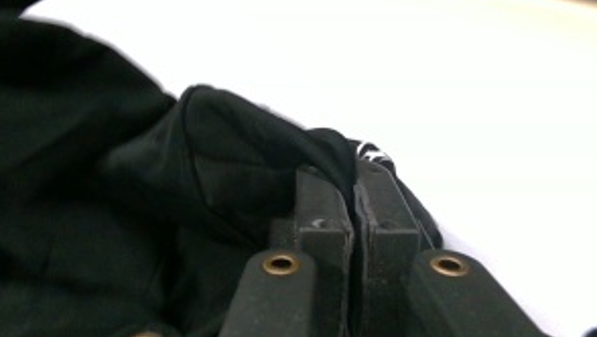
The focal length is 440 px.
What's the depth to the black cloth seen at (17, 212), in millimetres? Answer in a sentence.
From the viewpoint of this photo, the black cloth seen at (17, 212) is 201 millimetres away.
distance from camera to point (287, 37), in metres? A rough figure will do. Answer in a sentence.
Point (287, 37) is at a depth of 0.35 metres.
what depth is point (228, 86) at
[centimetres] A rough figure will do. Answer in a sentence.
In camera coordinates, point (228, 86) has a depth of 32 centimetres.
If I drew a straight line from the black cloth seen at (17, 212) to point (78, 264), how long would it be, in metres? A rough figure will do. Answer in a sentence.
The black cloth seen at (17, 212) and point (78, 264) are 0.04 metres apart.
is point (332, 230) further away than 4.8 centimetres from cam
yes
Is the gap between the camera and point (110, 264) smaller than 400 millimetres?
yes
